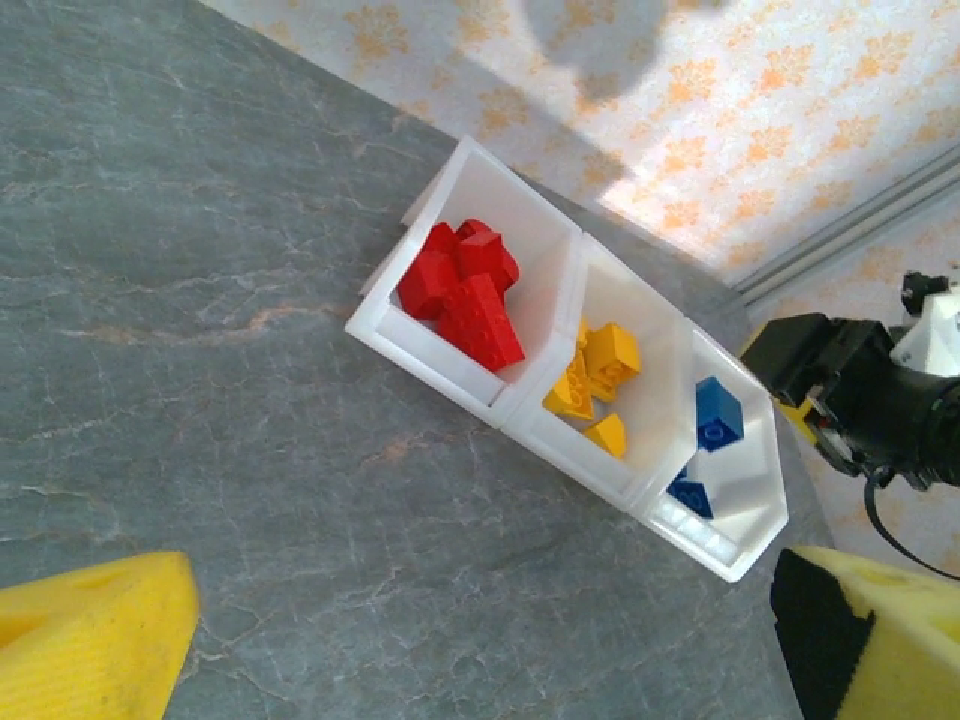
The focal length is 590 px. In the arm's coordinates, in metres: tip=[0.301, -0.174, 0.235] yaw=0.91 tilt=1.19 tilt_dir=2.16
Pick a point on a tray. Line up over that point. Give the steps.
Tray: pixel (450, 360)
Going straight down, the gripper lands at: (149, 703)
Error right in the image ≈ 0.110 m
Error up in the image ≈ 0.192 m
Image right, in the arm's axes = (cos(yaw), sin(yaw)) = (cos(0.91), sin(0.91)) = (0.614, 0.790)
Image up, in the arm's axes = (-sin(yaw), cos(yaw)) = (-0.790, 0.614)
Move = error right × image right + error up × image up = 0.110 × (0.614, 0.790) + 0.192 × (-0.790, 0.614) = (-0.084, 0.205) m
Goal = tip + move = (0.301, -0.174) + (-0.084, 0.205) = (0.217, 0.031) m
Length of the move = √((-0.084)² + 0.205²) = 0.222 m
Lined up already (within 0.02 m)? 0.222 ≥ 0.02, so no
